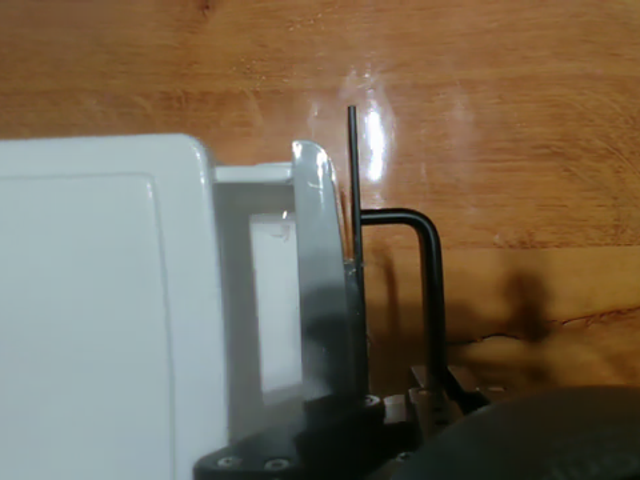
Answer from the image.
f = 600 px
Operator: Which of these is closer to the viewer: the spot at (x=404, y=176) or the spot at (x=110, y=271)?
Robot: The spot at (x=110, y=271).
Operator: Which of these is closer to the viewer: the spot at (x=196, y=266) or the spot at (x=359, y=100)?
Robot: The spot at (x=196, y=266).
Operator: Please tell me the depth of the spot at (x=635, y=195) as seen from the camera. Answer in inches.
Robot: ~14.1 inches.
Operator: how far is it the spot at (x=402, y=267) to the spot at (x=315, y=40)
Answer in inches.
Robot: ~5.8 inches.
